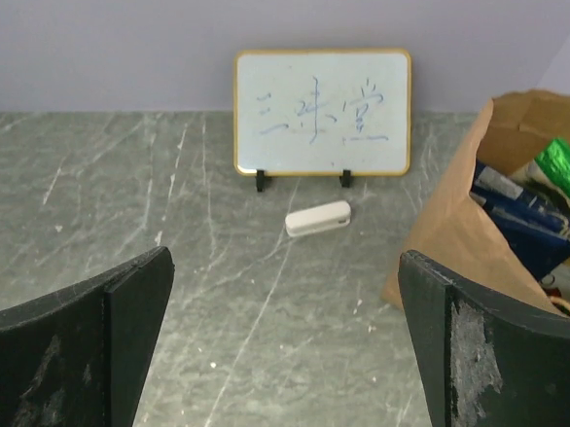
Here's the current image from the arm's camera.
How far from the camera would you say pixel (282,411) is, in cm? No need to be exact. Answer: 50 cm
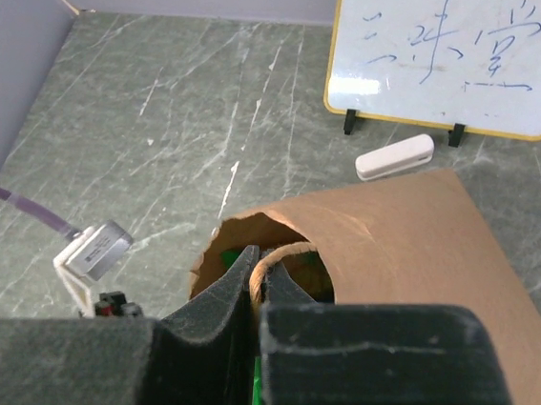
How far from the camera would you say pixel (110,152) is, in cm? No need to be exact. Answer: 69 cm
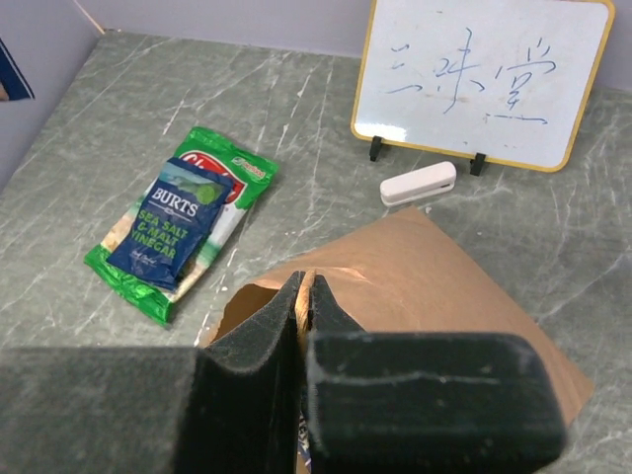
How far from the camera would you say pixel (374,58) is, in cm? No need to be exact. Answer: 56 cm
